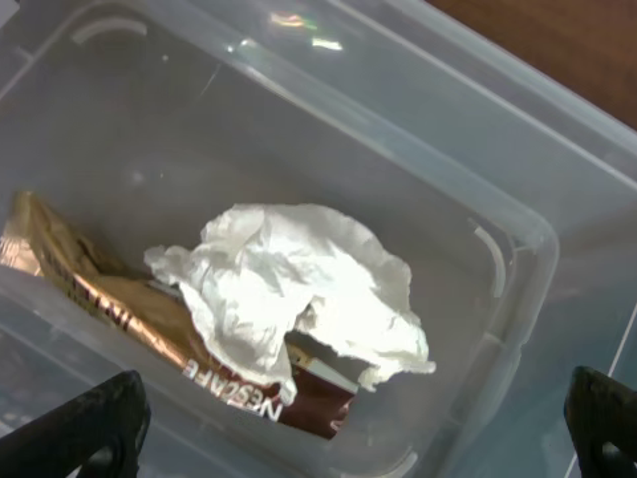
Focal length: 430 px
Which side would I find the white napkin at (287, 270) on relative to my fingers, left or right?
Easy: left.
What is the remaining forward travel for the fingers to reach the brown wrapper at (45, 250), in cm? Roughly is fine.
9 centimeters.
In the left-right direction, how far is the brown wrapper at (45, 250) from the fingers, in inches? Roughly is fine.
5 inches to the left or so.
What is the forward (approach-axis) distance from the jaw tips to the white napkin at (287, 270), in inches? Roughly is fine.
3 inches or so.
